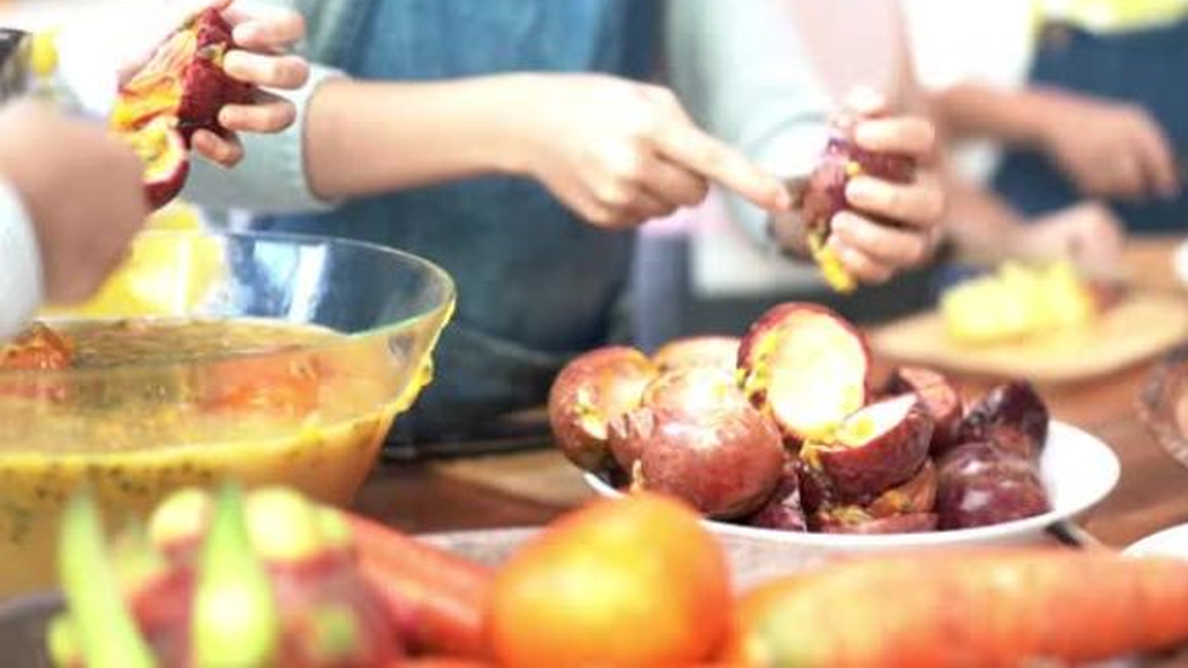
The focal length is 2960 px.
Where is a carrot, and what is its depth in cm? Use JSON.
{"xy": [425, 590], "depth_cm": 104.6}
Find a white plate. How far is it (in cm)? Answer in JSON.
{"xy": [1061, 475], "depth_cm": 139.8}
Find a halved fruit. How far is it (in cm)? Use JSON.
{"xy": [178, 102], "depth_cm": 129.8}
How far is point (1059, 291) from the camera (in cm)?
197.7
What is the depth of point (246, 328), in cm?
133.9
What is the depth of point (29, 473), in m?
1.185
